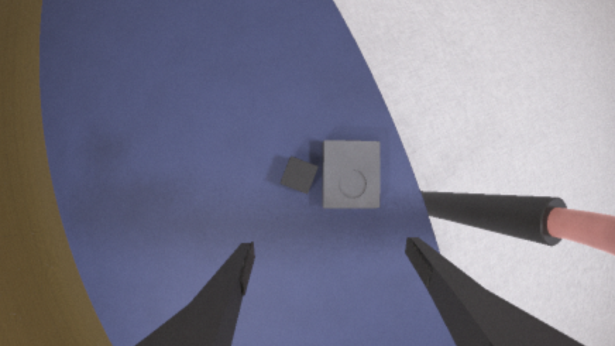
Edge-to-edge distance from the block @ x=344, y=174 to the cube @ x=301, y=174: 7 mm
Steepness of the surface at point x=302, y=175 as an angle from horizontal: 0°
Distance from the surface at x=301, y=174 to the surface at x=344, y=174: 59 mm
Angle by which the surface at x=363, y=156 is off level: 0°
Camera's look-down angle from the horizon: 88°
